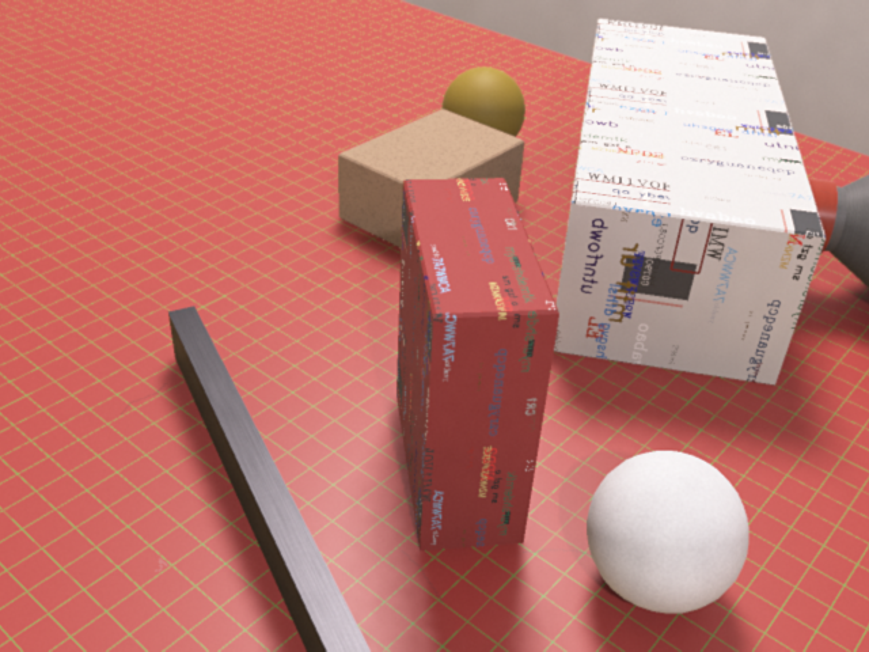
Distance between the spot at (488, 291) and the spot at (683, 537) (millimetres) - 78 mm
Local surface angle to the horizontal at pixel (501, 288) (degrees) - 0 deg
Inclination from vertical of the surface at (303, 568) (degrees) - 90 deg
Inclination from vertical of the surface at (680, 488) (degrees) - 79 deg
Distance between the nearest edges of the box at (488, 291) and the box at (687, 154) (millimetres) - 35 mm
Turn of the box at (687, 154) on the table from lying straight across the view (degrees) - 79 deg
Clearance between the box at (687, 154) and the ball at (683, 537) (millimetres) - 78 mm
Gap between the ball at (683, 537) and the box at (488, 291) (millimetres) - 16 mm
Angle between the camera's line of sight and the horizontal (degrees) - 36 deg
